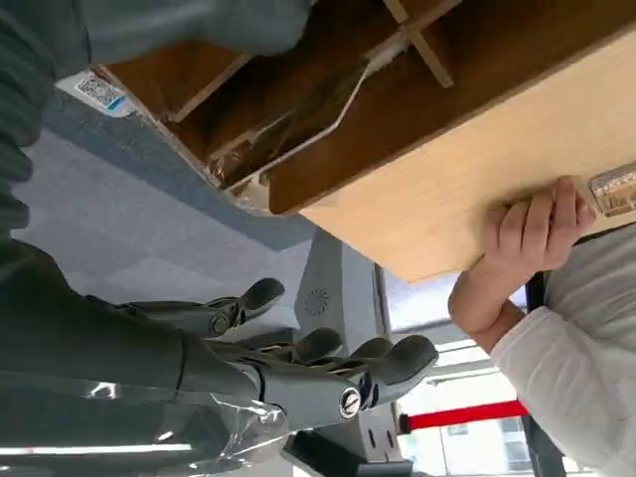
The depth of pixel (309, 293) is 147.6 cm.
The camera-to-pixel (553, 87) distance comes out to 32.4 cm.
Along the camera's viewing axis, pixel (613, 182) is 42.9 cm out.
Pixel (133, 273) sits 252.0 cm from the camera.
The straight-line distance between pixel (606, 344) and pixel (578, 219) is 34.9 cm.
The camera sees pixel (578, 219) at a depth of 42.9 cm.
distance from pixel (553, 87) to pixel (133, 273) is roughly 255.2 cm
